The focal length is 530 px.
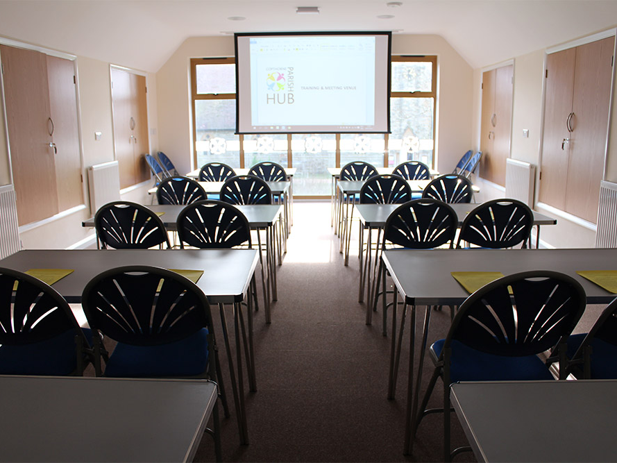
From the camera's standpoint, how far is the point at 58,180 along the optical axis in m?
5.70

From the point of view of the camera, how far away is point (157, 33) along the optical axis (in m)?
7.65

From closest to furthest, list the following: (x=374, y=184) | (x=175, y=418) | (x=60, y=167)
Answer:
(x=175, y=418) → (x=374, y=184) → (x=60, y=167)

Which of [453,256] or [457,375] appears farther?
[453,256]

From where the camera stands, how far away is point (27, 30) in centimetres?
486

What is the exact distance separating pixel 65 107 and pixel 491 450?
5.95 metres

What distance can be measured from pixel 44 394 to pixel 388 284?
12.3 feet

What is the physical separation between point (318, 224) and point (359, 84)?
2231 millimetres

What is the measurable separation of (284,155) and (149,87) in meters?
2.55

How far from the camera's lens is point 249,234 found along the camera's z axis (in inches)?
133

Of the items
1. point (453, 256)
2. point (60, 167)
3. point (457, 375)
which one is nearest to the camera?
point (457, 375)

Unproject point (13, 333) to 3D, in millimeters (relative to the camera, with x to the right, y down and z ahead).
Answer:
(-1125, 389, 2003)

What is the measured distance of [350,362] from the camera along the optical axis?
3178mm

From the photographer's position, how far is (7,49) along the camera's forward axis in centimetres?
473

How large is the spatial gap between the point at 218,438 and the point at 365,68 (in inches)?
266

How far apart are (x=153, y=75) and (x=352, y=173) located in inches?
174

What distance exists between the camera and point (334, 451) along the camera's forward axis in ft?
7.60

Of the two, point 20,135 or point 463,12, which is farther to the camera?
point 463,12

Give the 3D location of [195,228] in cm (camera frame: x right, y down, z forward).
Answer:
(-72, -2, 337)

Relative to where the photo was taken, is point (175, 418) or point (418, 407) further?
point (418, 407)

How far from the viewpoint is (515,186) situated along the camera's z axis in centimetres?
695

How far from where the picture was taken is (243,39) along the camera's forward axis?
7.79 m

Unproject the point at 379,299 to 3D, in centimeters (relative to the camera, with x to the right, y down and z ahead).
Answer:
(57, 54, 425)
